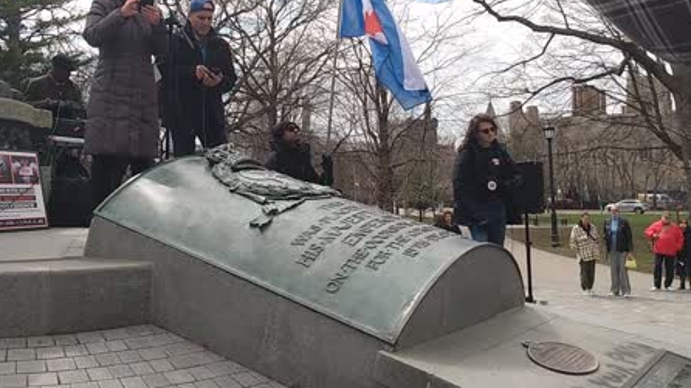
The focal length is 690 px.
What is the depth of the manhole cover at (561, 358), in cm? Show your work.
Opposite edges: (525, 351), (599, 364)
Physical size ≈ 29.5 cm
Size in the image = sqrt((599 - 525)^2 + (364 - 351)^2) = 75 px
Distance from the camera = focal length * physical size / size in the image = 690 * 29.5 / 75 = 271.4 cm
